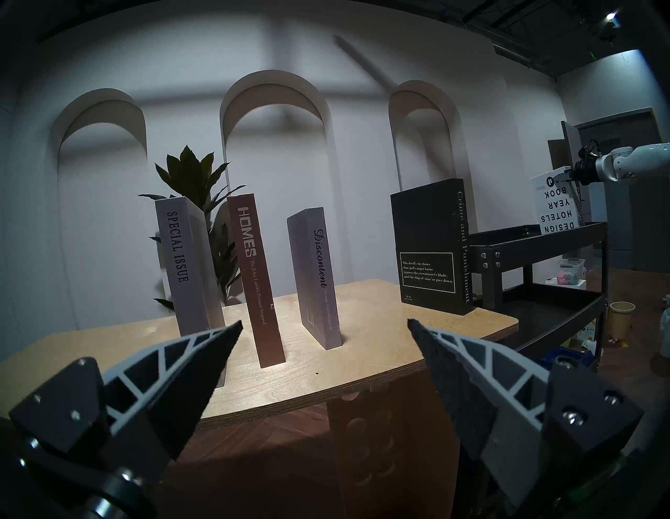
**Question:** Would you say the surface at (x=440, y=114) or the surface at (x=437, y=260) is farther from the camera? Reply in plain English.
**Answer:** The surface at (x=440, y=114) sits farther back.

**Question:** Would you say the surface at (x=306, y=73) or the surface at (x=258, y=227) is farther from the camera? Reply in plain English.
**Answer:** The surface at (x=306, y=73) sits farther back.

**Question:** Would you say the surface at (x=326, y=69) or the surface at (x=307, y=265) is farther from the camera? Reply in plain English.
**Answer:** The surface at (x=326, y=69) sits farther back.

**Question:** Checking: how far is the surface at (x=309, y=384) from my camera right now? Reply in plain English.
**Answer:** Approximately 0.332 m.

